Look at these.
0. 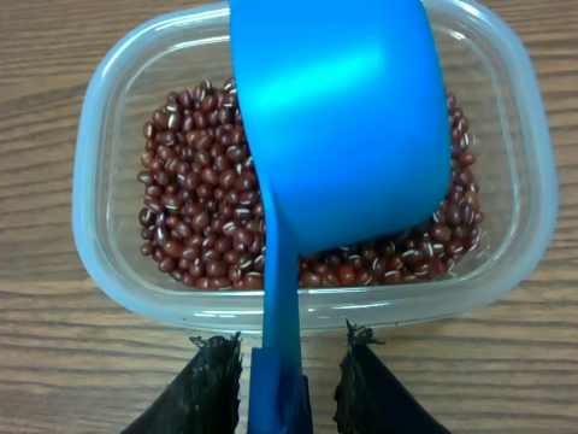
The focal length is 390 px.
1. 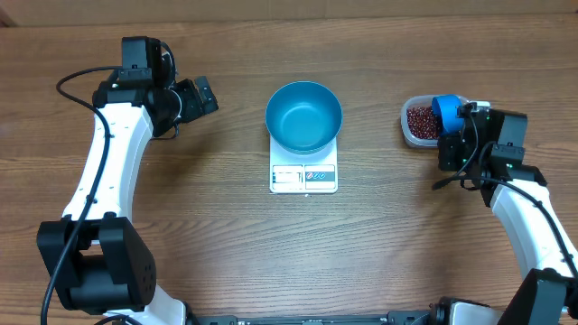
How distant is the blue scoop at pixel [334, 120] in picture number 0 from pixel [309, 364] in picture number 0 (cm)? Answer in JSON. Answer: {"value_cm": 13.0}
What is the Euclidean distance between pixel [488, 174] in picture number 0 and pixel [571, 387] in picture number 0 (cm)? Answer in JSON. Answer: {"value_cm": 10.8}
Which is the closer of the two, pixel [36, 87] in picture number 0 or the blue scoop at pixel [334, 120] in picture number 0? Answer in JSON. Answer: {"value": "blue scoop at pixel [334, 120] in picture number 0"}
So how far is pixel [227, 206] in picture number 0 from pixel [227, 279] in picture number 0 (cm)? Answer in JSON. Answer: {"value_cm": 2.7}
